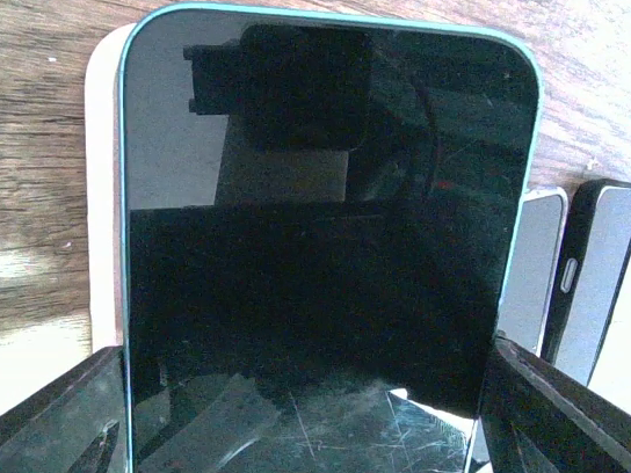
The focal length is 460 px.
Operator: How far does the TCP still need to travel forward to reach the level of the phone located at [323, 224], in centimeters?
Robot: 0.6 centimeters along the approach axis.
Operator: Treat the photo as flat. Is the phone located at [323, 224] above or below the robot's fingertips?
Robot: The phone located at [323, 224] appears above the robot's fingertips in the photo.
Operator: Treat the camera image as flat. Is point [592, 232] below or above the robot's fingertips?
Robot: In the camera image, point [592, 232] is above the robot's fingertips.
